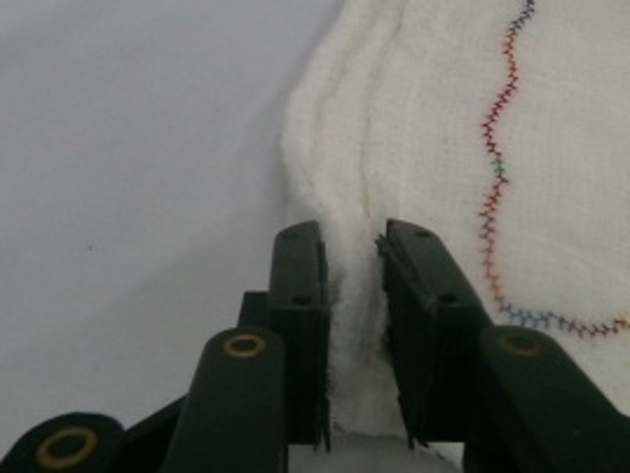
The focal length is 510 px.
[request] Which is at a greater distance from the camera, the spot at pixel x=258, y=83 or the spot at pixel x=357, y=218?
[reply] the spot at pixel x=258, y=83
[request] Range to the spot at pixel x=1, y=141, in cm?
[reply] approximately 11.9cm
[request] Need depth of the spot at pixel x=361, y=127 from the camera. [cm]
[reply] approximately 11.1cm
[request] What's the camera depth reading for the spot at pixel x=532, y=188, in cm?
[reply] approximately 10.6cm
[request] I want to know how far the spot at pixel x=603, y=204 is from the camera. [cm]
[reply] approximately 10.8cm
